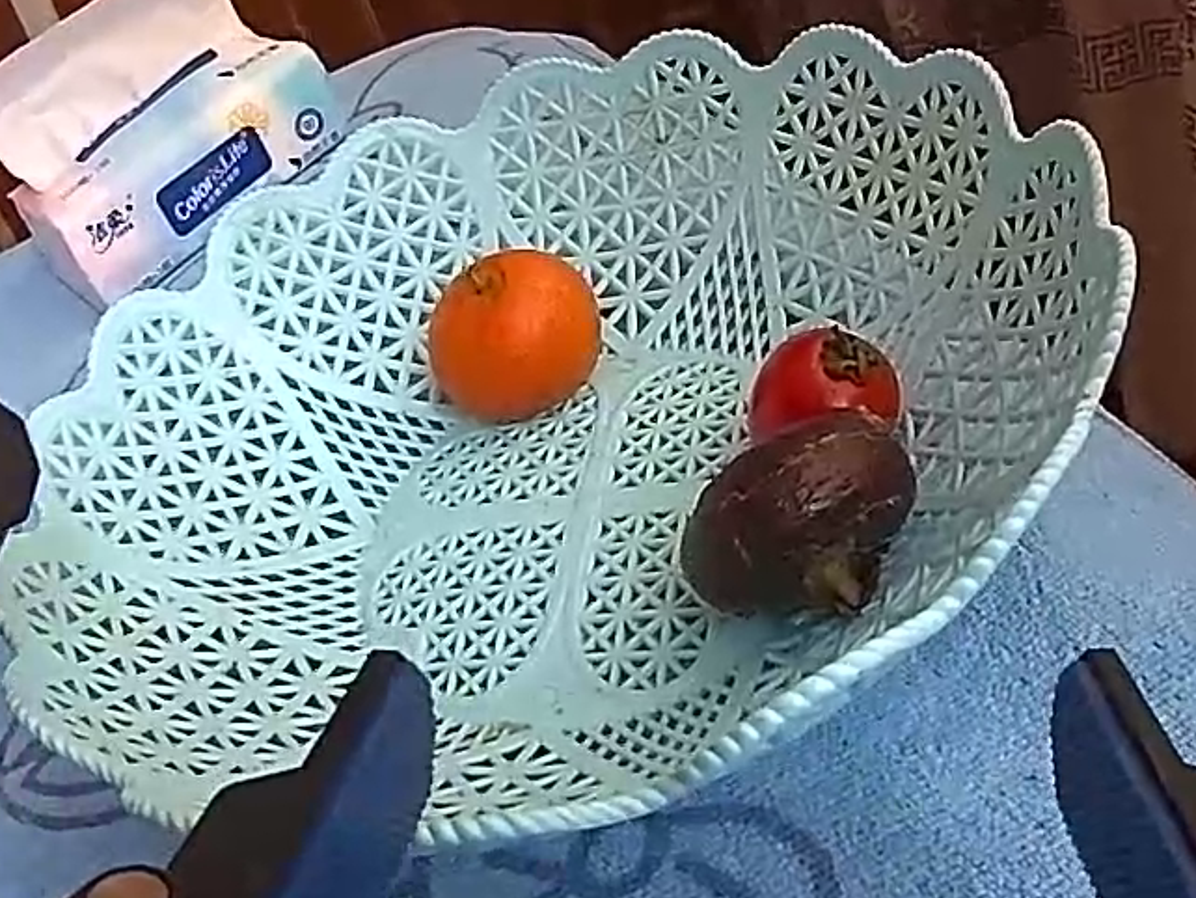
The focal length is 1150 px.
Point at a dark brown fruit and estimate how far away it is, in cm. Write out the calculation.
Position in the image: (792, 526)
Endpoints: (694, 511), (908, 515)
Apparent span = sqrt((908 - 694)**2 + (515 - 511)**2) = 214 px
True span ~ 3.4 cm
Distance from the camera = focal length * true span / apparent span = 1150 * 3.4 / 214 = 18.3 cm
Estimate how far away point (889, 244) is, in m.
0.243
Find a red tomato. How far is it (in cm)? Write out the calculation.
Position in the image: (813, 375)
Endpoints: (752, 386), (895, 372)
Apparent span = sqrt((895 - 752)**2 + (386 - 372)**2) = 144 px
True span ~ 2.6 cm
Distance from the camera = focal length * true span / apparent span = 1150 * 2.6 / 144 = 20.8 cm
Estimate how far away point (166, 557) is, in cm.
21.3
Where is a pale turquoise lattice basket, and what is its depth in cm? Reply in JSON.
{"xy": [263, 500], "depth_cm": 23.9}
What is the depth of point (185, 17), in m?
0.420
